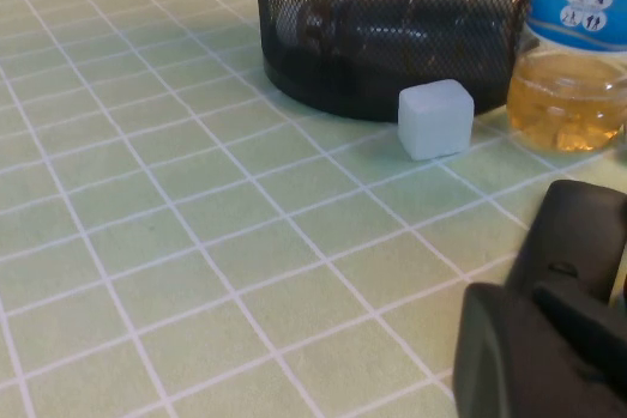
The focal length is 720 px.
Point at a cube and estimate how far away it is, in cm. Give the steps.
Pixel: (436, 110)
Edges: (398, 127), (472, 112)
Apparent size = sqrt((472 - 398)^2 + (127 - 112)^2) = 76 px
True size: about 3.9 cm
Depth = focal length * true size / apparent size = 720 * 3.9 / 76 = 36.9 cm
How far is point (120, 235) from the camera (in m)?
0.36
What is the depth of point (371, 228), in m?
0.35
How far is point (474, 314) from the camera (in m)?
0.10
